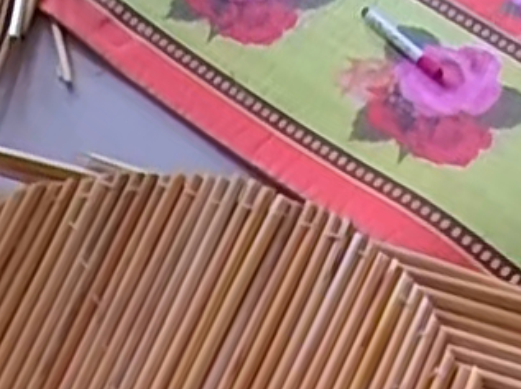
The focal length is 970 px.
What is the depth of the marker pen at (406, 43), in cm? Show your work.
Edges: (362, 9), (445, 83)
Actual size across the view ≈ 10.9 cm
Size in pixels = √((445 - 362)² + (83 - 9)²) = 111 px
Distance = focal length · actual size / size in pixels = 970 · 10.9 / 111 = 95.3 cm
